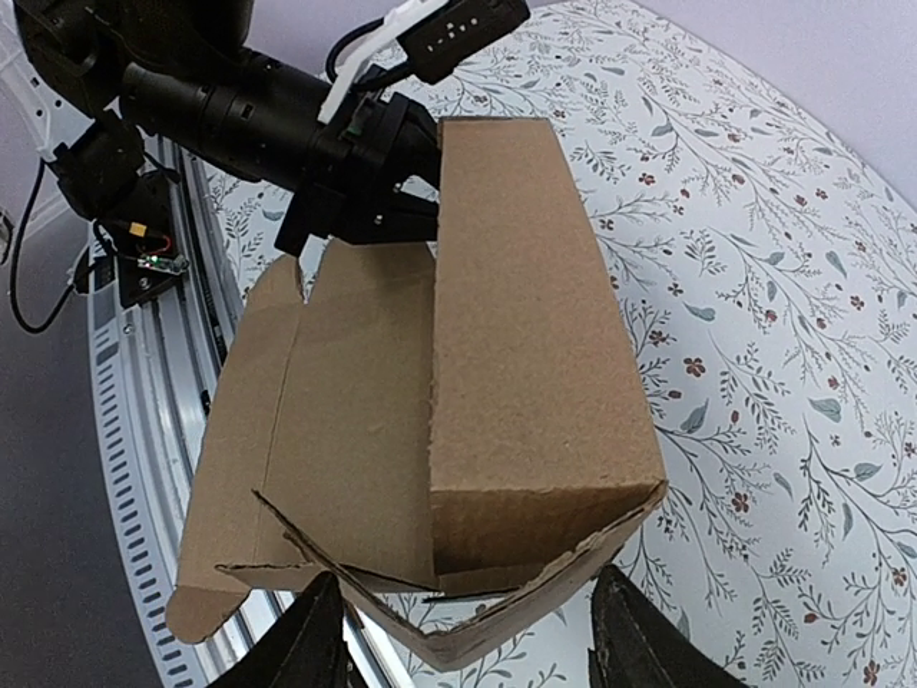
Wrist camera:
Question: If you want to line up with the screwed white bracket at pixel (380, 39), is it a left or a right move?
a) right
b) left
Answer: b)

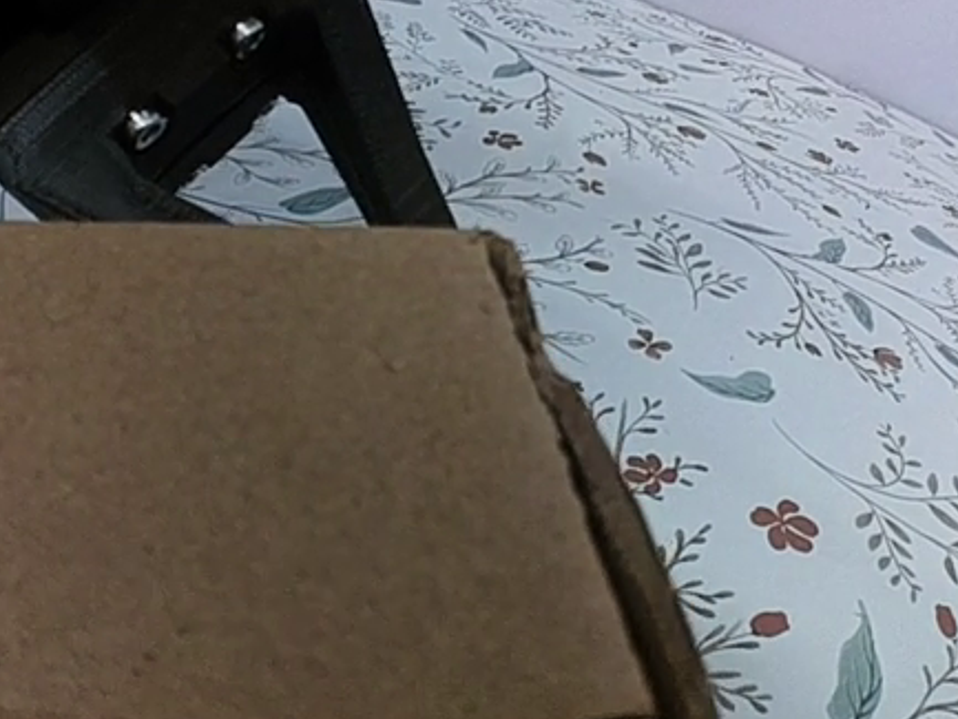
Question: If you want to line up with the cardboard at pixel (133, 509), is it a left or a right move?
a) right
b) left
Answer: b)

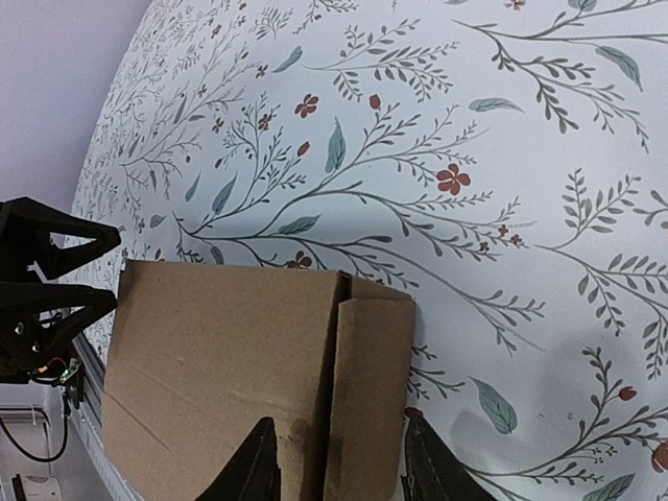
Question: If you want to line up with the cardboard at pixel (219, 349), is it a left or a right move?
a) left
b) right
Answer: a)

